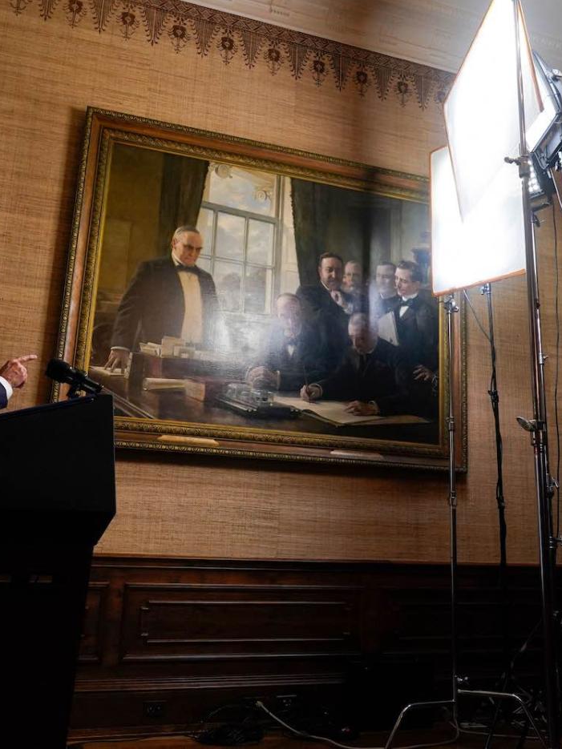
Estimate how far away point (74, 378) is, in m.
1.866
